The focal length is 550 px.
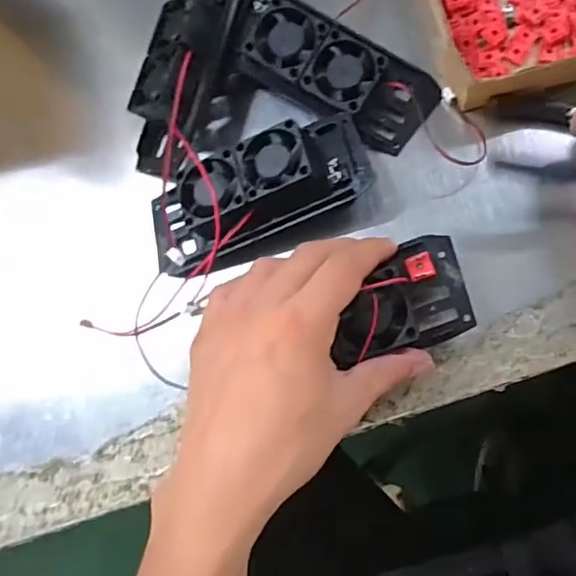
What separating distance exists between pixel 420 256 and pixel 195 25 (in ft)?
0.653

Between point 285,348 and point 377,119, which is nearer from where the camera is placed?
point 285,348

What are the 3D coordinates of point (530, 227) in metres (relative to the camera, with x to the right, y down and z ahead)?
(0.139, -0.035, 0.298)

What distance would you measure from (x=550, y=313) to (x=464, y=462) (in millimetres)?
661

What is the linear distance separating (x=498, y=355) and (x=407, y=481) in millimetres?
686

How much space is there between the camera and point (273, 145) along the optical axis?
31.8 centimetres

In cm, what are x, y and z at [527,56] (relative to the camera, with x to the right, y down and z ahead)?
(14.7, -14.2, 31.7)

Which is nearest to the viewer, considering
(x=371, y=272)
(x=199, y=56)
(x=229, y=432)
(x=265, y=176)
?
(x=229, y=432)

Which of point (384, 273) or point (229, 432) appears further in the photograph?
point (384, 273)

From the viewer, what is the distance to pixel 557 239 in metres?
0.293

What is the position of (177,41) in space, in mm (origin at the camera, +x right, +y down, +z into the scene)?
(-65, -150, 343)

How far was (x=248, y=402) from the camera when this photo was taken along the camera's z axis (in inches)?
9.22

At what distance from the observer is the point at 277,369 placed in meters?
0.234

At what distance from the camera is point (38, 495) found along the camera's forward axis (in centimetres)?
34.5

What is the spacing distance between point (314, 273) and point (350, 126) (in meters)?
0.109

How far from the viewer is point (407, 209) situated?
32.7 centimetres

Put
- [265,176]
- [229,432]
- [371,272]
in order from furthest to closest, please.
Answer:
[265,176] → [371,272] → [229,432]

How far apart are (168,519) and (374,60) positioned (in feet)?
0.864

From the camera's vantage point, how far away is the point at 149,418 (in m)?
0.341

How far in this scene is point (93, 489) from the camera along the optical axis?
0.340m

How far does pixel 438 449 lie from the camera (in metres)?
0.902

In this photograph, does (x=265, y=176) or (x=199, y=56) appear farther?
(x=199, y=56)

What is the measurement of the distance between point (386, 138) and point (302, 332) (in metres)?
0.158
